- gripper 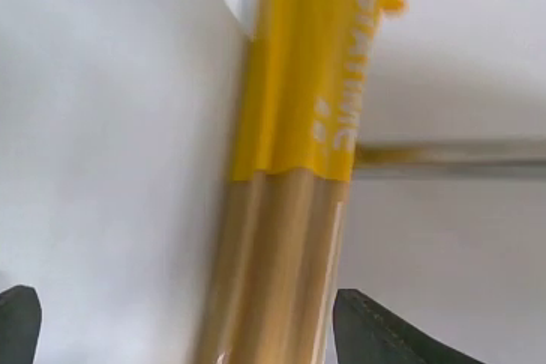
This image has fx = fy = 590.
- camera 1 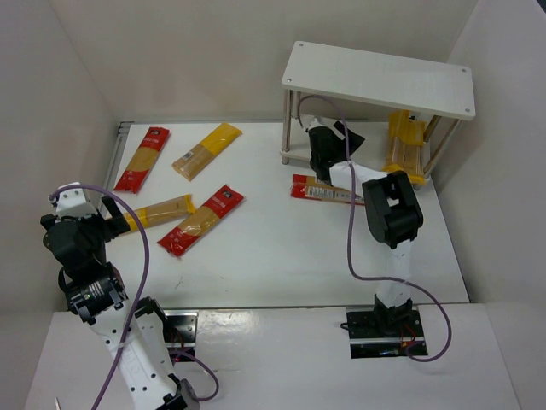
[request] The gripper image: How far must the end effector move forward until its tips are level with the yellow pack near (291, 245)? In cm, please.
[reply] 11.5 cm
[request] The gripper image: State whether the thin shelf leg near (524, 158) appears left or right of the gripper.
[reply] Right
